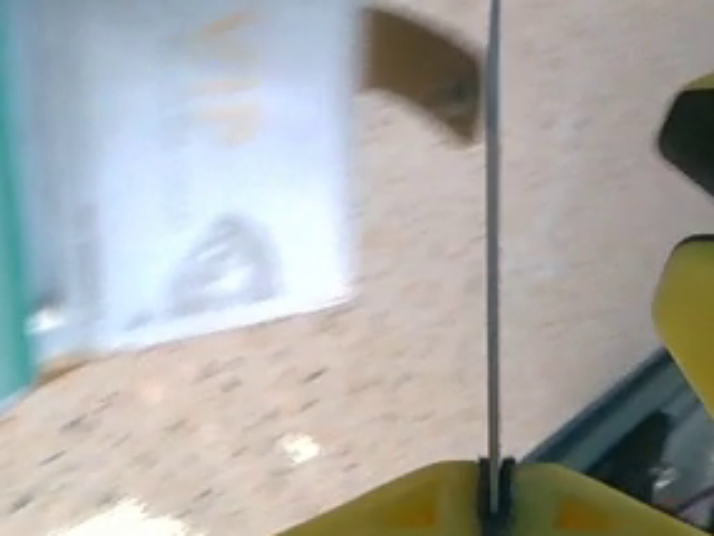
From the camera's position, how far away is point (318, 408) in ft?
0.94

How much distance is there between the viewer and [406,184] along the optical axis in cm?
28.0

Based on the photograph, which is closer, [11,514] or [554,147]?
[11,514]

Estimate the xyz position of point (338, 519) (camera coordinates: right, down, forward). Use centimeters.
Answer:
(-0.1, 2.0, 8.1)

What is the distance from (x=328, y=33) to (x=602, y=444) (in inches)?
14.98

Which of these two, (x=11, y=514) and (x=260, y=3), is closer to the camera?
(x=260, y=3)

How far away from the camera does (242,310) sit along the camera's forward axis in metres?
0.21

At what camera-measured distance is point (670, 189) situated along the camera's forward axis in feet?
1.52

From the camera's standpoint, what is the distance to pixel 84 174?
0.18 meters

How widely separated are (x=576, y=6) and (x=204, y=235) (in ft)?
0.60

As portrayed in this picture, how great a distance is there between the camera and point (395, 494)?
3.32 inches

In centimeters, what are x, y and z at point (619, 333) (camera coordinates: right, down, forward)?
(13.0, 3.2, 47.8)

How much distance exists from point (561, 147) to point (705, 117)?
163 mm

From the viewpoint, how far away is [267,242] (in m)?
0.20

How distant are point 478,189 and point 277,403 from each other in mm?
96

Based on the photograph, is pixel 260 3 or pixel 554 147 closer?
pixel 260 3

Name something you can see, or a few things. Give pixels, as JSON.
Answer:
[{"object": "thin dark credit card", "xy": [496, 240]}]

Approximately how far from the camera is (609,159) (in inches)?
15.41
